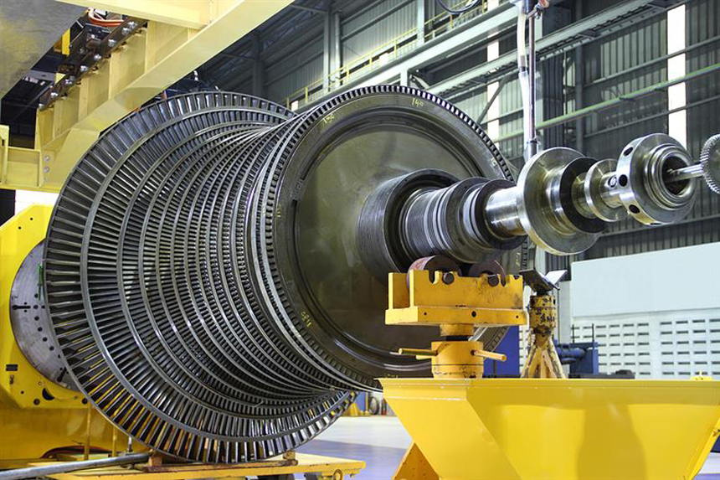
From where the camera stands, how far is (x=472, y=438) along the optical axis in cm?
238

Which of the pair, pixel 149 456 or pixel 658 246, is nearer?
pixel 149 456

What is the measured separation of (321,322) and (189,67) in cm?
282

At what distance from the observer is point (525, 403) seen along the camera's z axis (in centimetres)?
237

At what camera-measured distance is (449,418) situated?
2424mm

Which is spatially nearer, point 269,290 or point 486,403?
point 486,403

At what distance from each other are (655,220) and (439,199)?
78 cm

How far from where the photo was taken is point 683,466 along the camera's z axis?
249 cm

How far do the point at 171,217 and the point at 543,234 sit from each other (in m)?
2.03

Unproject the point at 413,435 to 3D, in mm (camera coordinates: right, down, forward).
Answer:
(166, 611, 2633)

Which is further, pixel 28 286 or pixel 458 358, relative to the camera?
pixel 28 286

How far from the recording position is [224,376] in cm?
375

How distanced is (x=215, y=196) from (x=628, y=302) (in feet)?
33.4

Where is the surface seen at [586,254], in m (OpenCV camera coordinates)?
(4.15, 0.26, 15.41)

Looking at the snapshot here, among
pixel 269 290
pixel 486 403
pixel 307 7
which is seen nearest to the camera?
pixel 486 403

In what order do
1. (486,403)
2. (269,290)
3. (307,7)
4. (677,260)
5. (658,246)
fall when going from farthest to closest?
(307,7) → (658,246) → (677,260) → (269,290) → (486,403)

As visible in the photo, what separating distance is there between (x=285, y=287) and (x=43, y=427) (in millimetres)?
2352

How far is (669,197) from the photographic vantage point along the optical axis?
7.19 ft

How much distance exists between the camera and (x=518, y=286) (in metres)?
2.79

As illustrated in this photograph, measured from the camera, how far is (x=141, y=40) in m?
5.64

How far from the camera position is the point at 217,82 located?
23562 mm

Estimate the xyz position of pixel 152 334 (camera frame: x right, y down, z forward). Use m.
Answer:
(-0.94, 0.43, 3.82)

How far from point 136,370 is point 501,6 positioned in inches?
429
